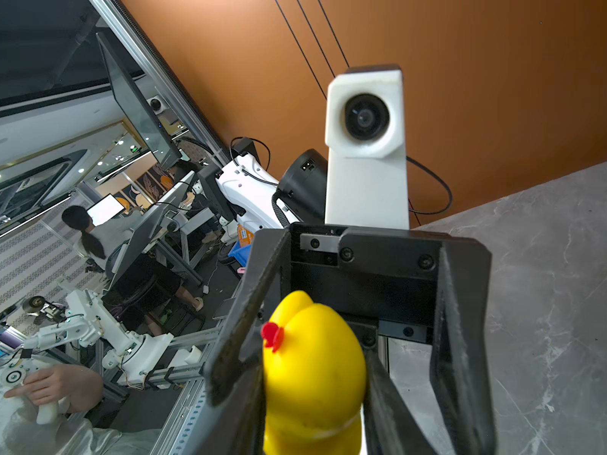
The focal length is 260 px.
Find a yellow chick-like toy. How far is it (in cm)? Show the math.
Location: (314, 368)
Edges: (263, 374), (365, 372)
Apparent size = √((365 − 263)² + (374 − 372)²) = 102 px
True size ≈ 3.2 cm
Depth = focal length × true size / apparent size = 260 × 3.2 / 102 = 8.2 cm
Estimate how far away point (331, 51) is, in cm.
53.7
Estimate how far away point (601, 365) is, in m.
0.30
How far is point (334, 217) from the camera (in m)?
0.16
